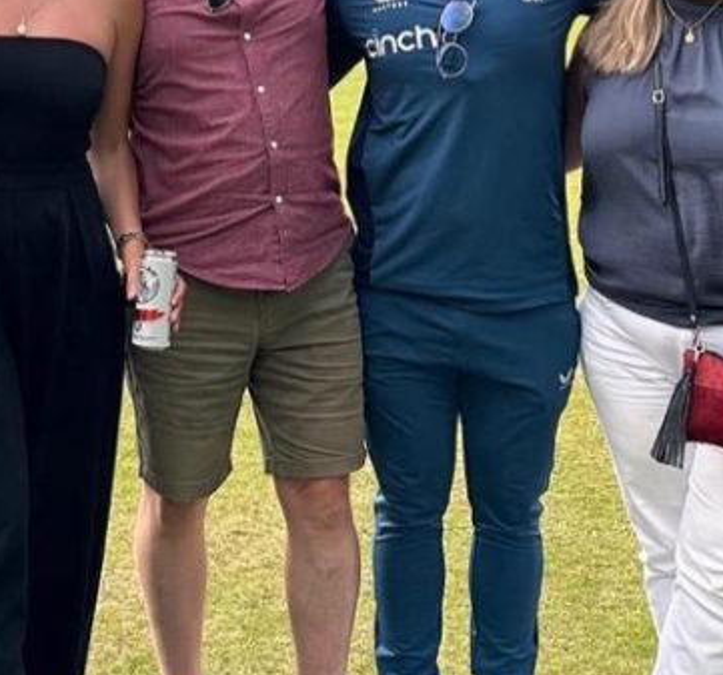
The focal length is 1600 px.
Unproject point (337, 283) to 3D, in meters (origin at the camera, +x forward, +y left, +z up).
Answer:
(3.53, 0.05, 0.12)

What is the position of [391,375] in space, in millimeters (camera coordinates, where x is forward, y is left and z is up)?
(3559, -66, -84)

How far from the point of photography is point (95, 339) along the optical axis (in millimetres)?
3183

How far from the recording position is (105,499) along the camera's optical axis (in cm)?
335

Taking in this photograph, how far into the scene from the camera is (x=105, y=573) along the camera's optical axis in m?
4.82

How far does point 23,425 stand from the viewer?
312 cm

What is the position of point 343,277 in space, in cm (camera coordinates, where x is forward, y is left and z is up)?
(355, 4, 13)

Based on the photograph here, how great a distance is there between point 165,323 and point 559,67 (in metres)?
1.06

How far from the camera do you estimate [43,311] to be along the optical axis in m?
3.11

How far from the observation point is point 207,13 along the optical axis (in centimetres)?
333

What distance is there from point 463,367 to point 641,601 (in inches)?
53.3

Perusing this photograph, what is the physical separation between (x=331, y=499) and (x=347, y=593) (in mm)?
221

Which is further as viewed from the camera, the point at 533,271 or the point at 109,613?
the point at 109,613

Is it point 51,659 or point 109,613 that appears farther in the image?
point 109,613

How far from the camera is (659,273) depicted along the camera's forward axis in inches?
129

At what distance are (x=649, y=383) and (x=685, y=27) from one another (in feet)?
2.39

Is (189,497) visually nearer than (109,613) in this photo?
Yes

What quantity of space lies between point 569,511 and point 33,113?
2.79 metres

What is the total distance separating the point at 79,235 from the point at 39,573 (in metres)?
0.71

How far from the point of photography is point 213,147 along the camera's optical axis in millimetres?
3364

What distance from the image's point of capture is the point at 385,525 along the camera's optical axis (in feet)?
12.0
